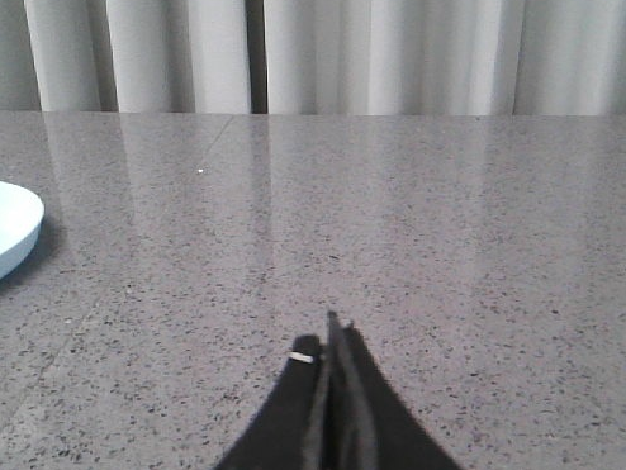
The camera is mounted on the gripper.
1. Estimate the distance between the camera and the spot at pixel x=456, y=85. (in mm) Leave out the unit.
684
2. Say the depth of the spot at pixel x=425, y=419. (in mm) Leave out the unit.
245
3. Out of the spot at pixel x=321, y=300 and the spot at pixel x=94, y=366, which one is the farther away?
spot at pixel x=321, y=300
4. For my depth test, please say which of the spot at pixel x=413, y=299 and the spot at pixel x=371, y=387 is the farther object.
spot at pixel x=413, y=299
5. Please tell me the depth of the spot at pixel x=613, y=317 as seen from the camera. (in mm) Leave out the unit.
311
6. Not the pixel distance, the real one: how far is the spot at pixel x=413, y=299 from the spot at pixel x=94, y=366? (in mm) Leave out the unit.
158
